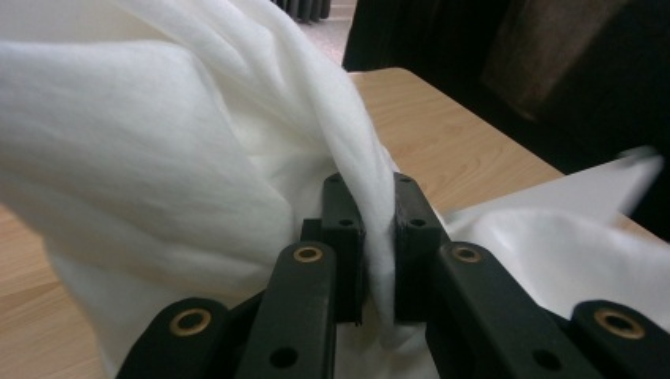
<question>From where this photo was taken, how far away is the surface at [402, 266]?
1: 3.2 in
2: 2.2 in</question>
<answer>1</answer>
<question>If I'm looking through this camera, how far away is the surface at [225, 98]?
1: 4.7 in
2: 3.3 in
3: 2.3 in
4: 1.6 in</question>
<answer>1</answer>
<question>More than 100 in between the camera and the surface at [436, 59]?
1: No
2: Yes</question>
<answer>1</answer>
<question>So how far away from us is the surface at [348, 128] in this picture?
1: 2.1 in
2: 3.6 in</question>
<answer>2</answer>
